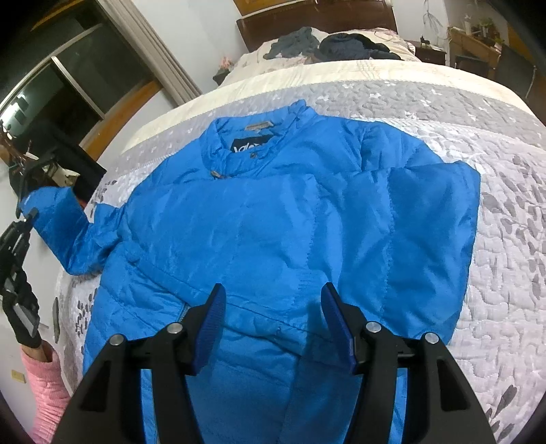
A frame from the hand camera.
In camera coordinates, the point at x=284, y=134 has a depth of 0.242 meters.
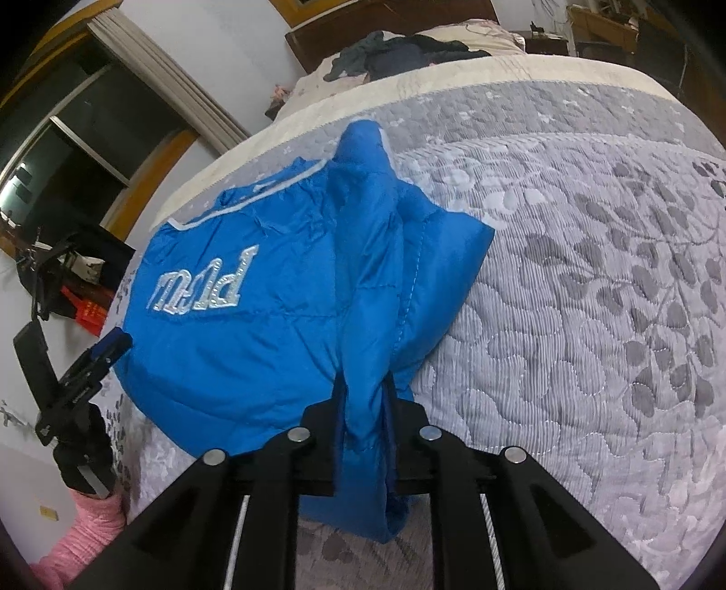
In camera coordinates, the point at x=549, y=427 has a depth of 0.105 meters.
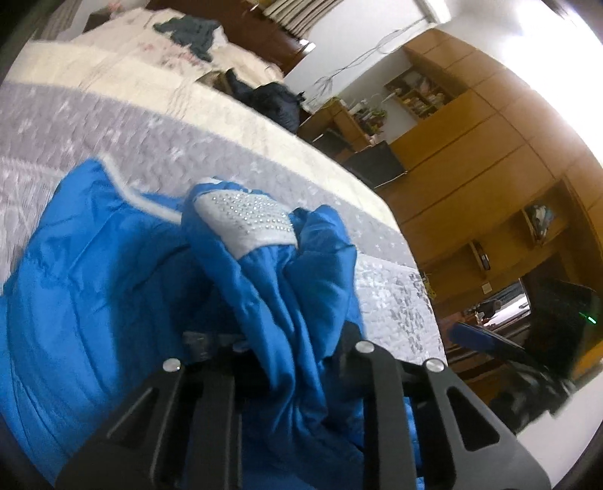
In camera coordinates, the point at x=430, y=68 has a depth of 1.667 meters.
